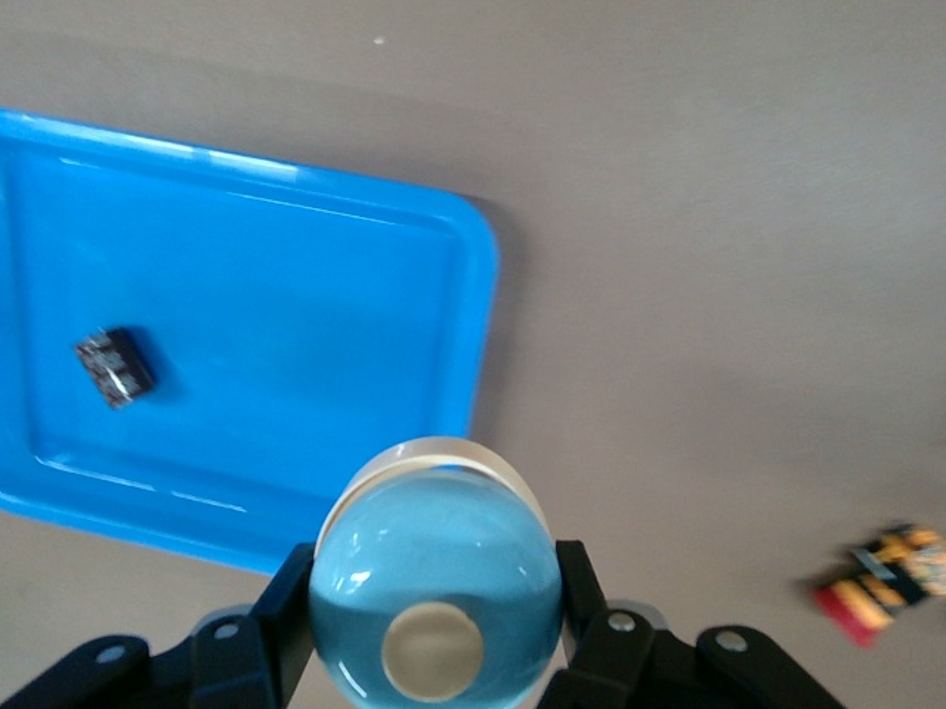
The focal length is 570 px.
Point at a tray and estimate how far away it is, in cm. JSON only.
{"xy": [296, 296], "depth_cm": 34.7}
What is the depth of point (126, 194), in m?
0.34
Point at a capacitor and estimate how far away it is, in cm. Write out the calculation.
Location: (114, 365)
Edges: (97, 334), (135, 399)
Apparent size = √((135 − 97)² + (399 − 334)²) = 75 px
Real size ≈ 4.5 cm
Distance = focal length × real size ÷ apparent size = 570 × 4.5 ÷ 75 = 34.2 cm
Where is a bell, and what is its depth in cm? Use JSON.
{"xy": [433, 569], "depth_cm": 11.6}
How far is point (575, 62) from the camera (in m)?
0.29
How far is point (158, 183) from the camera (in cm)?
33.5
